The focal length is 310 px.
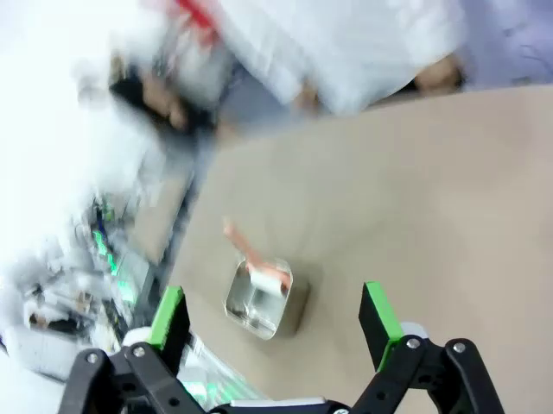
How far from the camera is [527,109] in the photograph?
347 millimetres

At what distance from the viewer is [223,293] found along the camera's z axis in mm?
754

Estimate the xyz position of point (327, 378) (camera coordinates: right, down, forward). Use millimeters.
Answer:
(79, 265, 447)

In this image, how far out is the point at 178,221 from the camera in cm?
187.2

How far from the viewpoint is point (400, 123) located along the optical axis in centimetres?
54.0

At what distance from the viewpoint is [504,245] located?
327 mm

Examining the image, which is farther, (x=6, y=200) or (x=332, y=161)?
(x=6, y=200)

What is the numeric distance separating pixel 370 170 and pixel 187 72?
4.002 m

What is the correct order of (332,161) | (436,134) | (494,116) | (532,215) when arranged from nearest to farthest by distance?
(532,215) → (494,116) → (436,134) → (332,161)

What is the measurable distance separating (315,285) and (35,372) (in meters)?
3.274

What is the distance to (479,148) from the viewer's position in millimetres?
401

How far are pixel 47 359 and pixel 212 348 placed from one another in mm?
2917

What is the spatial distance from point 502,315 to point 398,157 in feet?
1.048

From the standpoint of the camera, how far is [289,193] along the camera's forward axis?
2.338 feet

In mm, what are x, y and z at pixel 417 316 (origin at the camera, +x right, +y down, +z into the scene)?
(193, 143, 384)

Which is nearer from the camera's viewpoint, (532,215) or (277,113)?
(532,215)

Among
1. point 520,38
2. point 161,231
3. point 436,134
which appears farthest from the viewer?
point 161,231

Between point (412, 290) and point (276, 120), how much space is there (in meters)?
2.659

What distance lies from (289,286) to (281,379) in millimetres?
176

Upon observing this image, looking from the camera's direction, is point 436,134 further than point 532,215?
Yes

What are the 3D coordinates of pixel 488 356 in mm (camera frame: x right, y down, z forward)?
(255, 174, 286)

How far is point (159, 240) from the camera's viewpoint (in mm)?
1916

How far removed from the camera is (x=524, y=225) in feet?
1.027
